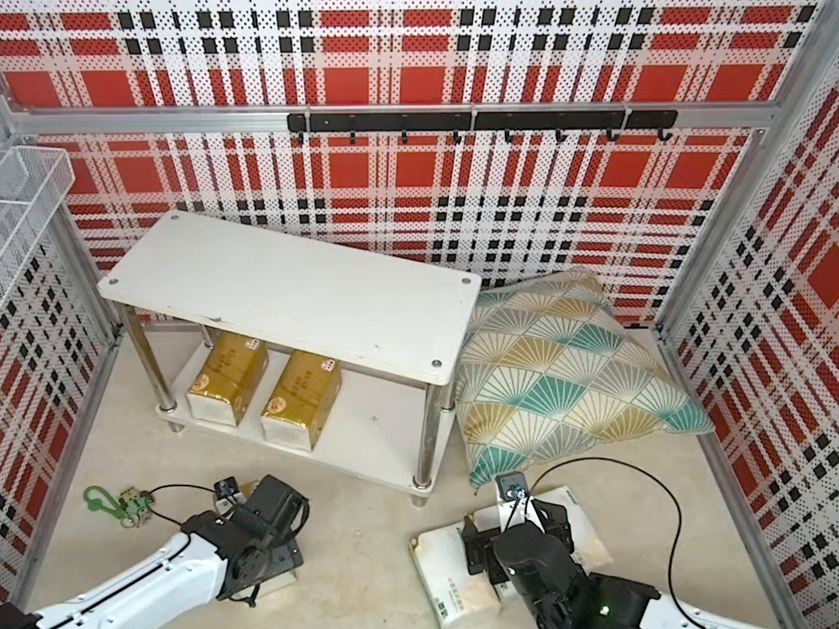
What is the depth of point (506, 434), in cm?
90.1
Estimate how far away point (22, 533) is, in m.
0.971
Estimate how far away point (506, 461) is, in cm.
90.1
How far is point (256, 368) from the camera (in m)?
1.030
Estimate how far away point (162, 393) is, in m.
0.996
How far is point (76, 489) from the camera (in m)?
0.997
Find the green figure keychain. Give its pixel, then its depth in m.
(133, 508), 0.953 m
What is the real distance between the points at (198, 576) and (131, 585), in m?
0.064
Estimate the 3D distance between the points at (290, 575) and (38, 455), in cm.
49.3
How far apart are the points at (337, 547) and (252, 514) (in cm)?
27.8
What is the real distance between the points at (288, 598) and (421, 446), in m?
0.309
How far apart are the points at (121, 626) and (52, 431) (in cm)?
70.4
